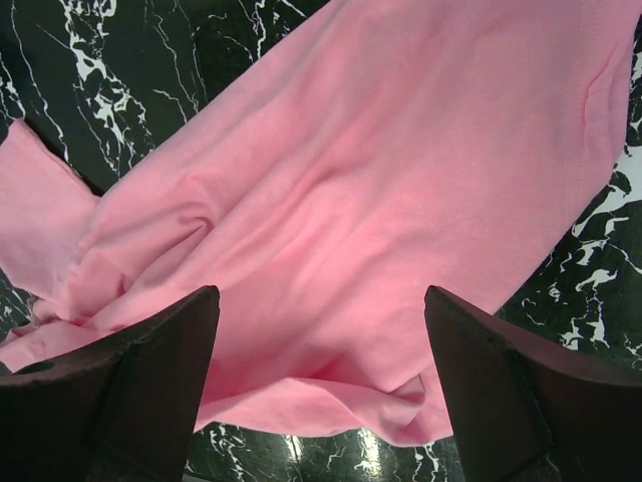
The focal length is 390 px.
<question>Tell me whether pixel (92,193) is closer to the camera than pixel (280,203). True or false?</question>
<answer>False</answer>
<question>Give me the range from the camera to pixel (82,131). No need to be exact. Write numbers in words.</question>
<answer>Thirty-two centimetres</answer>
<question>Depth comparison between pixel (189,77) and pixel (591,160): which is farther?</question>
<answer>Pixel (189,77)</answer>
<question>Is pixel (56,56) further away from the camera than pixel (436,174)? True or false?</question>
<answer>True</answer>
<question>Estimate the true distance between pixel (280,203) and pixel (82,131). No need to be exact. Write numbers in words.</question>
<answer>Nineteen centimetres</answer>
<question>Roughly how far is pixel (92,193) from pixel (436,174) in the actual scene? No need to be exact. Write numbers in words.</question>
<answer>Twenty-nine centimetres</answer>
